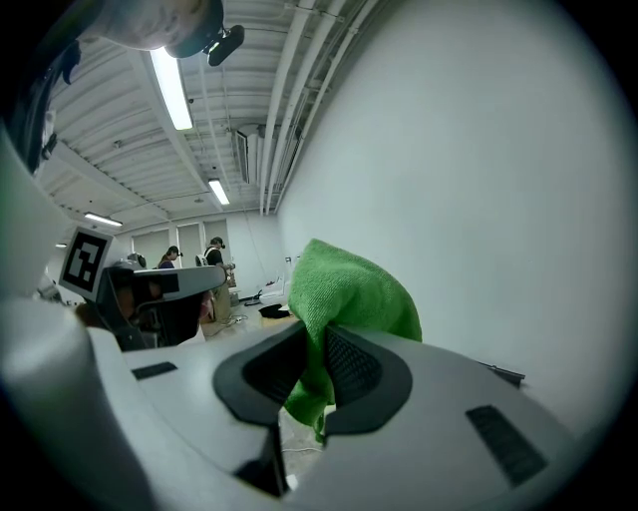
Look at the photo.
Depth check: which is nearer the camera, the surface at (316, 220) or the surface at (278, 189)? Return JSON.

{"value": "surface at (316, 220)"}

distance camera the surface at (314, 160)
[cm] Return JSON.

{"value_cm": 159}

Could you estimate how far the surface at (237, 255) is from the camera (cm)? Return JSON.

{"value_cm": 404}

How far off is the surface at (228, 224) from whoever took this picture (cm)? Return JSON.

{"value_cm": 400}

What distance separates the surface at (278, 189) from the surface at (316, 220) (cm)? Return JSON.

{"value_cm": 192}

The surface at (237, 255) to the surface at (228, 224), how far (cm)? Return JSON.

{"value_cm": 98}

